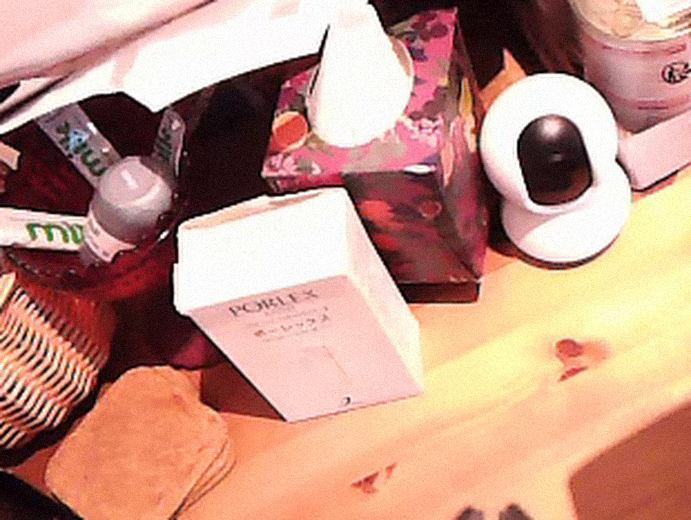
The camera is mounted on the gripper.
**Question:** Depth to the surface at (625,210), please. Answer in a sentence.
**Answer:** It's about 63.9 centimeters away.

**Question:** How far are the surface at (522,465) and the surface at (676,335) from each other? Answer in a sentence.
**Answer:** The distance is about 12.2 centimeters.

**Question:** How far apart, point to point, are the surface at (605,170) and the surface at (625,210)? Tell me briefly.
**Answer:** approx 4.9 centimeters

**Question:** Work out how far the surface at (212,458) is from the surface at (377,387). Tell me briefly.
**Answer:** Close to 11.5 centimeters.

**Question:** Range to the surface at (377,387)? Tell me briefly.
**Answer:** Around 62.0 centimeters.

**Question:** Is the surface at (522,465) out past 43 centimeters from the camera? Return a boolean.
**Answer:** True

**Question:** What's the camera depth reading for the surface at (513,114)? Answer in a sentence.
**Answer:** I'd say 58.1 centimeters.

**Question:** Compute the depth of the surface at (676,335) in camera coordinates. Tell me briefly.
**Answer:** Looks like 59.4 centimeters.

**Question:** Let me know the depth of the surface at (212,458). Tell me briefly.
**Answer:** Looks like 64.2 centimeters.

